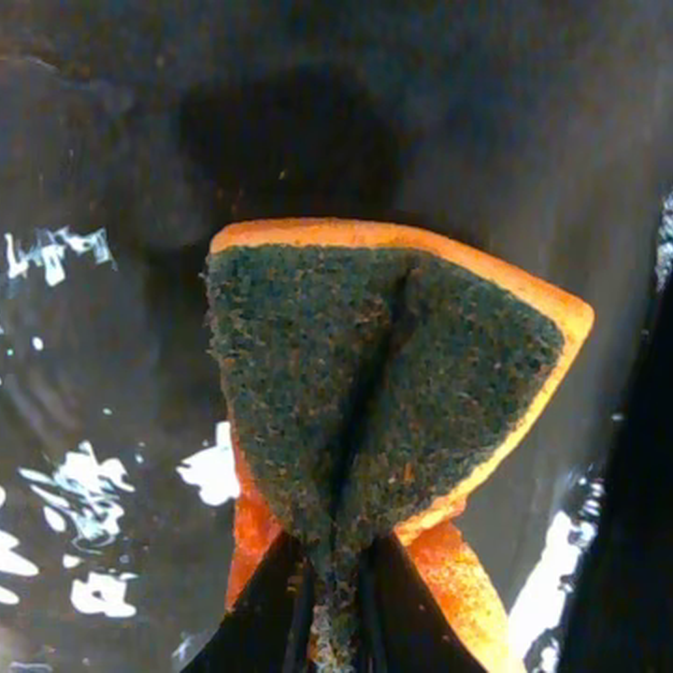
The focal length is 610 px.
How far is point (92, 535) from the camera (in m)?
0.13
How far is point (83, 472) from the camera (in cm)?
12.6
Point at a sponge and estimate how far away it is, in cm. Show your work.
Position in the image: (397, 344)
Edge pixels: (208, 289), (465, 494)
Apparent size = √((465 - 208)² + (494 - 289)²) = 329 px
Real size ≈ 5.0 cm
Distance = focal length × real size / apparent size = 610 × 5.0 / 329 = 9.3 cm
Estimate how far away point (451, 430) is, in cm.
9.0
